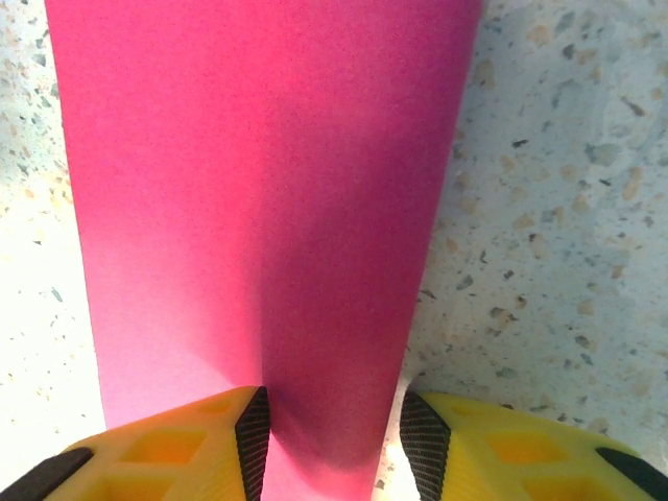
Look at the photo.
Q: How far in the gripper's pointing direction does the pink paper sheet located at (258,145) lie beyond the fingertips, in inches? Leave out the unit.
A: 0.4
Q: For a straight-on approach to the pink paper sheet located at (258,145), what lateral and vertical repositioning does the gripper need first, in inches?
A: left by 0.6; up by 2.2
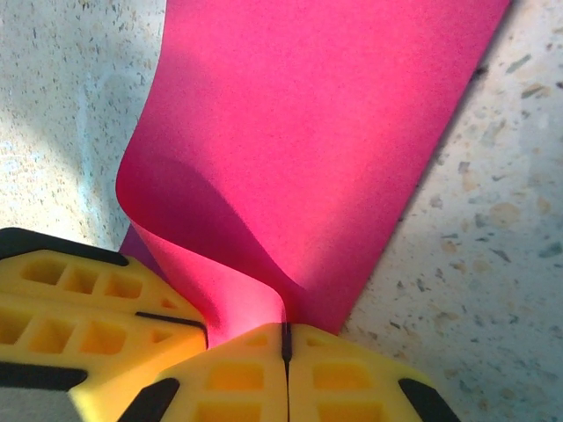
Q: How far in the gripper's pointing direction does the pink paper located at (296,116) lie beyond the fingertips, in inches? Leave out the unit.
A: 0.7
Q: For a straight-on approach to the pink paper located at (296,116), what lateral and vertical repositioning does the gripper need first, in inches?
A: right by 0.1; up by 2.2
